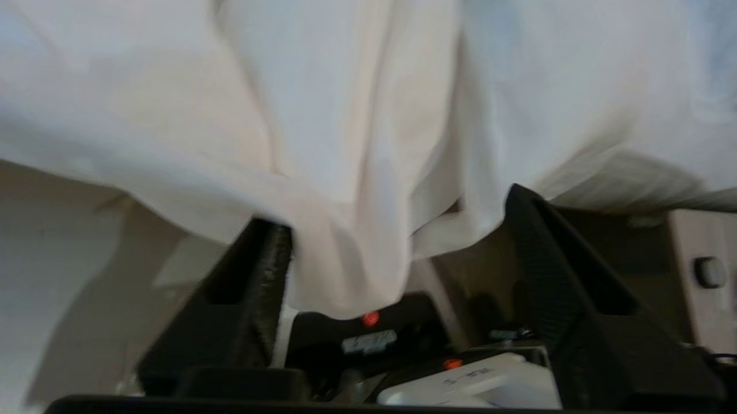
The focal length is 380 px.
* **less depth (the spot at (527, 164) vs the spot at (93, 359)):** The spot at (527, 164)
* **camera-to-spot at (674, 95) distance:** 57.5 cm
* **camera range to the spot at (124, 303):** 70.0 cm
